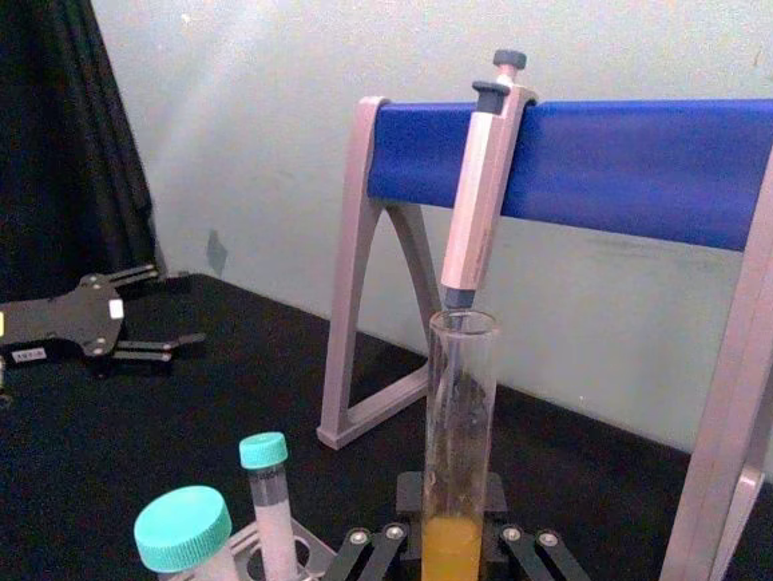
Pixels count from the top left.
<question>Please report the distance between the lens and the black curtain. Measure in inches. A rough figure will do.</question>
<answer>roughly 35 inches</answer>
